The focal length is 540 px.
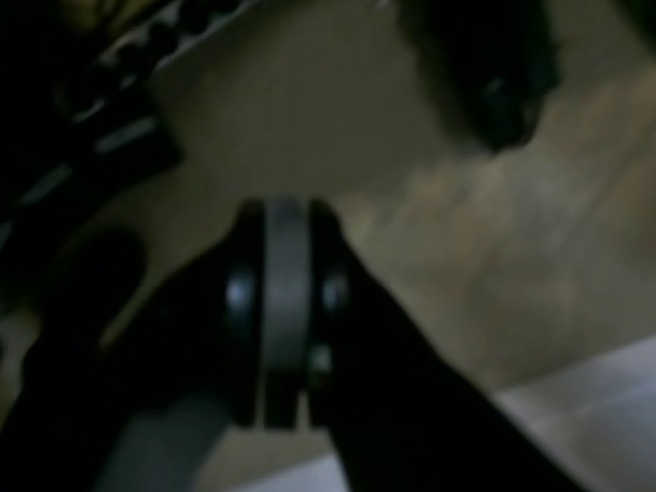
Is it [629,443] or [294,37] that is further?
[629,443]

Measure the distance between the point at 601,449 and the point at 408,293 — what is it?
58.0cm

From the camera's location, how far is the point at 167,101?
751mm

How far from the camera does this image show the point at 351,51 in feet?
2.46

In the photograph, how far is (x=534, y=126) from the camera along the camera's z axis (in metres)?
0.80

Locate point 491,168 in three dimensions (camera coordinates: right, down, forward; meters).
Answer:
(0.256, -0.122, 0.897)

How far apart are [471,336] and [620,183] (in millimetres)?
381

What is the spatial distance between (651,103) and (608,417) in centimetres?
66.9

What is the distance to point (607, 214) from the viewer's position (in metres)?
0.99

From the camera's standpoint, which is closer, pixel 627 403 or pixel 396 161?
pixel 396 161

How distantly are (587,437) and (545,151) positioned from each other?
0.66m

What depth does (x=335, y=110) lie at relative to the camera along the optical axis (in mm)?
795

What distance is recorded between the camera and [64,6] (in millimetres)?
629

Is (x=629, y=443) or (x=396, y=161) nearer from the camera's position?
(x=396, y=161)

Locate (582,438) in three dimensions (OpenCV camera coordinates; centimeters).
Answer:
(53.4, 41.0, 118.8)

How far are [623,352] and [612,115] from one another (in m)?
0.58

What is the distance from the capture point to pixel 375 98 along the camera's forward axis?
795 millimetres

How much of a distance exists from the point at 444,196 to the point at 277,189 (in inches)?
10.81

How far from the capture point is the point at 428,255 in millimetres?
975

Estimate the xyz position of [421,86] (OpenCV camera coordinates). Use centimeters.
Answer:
(13.0, -22.6, 79.8)

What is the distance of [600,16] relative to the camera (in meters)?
0.79
